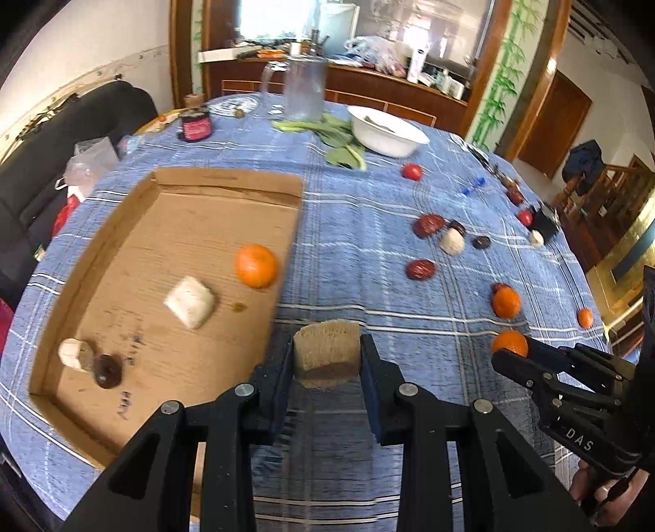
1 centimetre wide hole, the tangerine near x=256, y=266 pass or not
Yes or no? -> no
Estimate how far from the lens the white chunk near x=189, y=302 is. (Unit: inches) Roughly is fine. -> Looks like 6 inches.
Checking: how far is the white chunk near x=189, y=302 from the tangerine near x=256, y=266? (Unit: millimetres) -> That's roughly 59 millimetres.
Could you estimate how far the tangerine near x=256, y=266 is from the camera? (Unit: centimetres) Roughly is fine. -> 19 centimetres.
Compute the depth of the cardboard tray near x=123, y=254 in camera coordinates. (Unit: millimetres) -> I'd say 208 millimetres.
